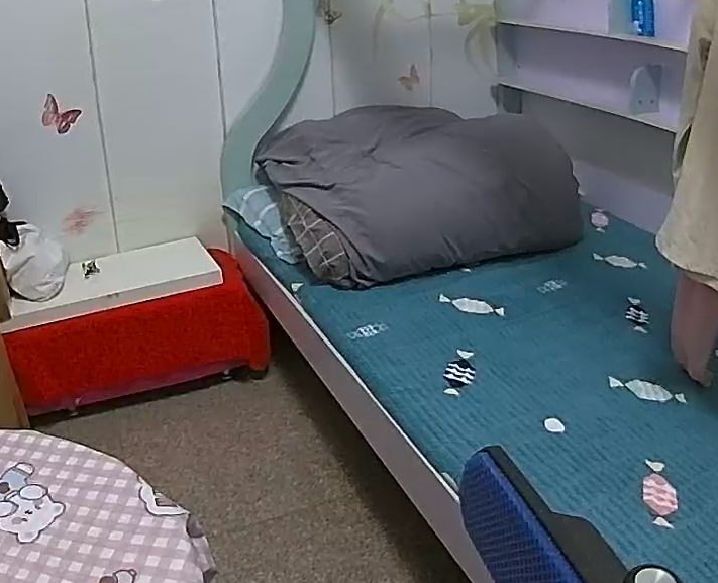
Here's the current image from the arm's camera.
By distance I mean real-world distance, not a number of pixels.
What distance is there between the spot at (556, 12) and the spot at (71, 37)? I'd say 164.6cm.
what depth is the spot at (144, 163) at Around 187.6cm.
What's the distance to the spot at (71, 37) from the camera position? That's 160.9cm.
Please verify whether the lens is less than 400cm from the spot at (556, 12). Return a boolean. True
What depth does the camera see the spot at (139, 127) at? About 182.3cm from the camera.
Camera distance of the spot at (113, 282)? About 174.9cm from the camera.
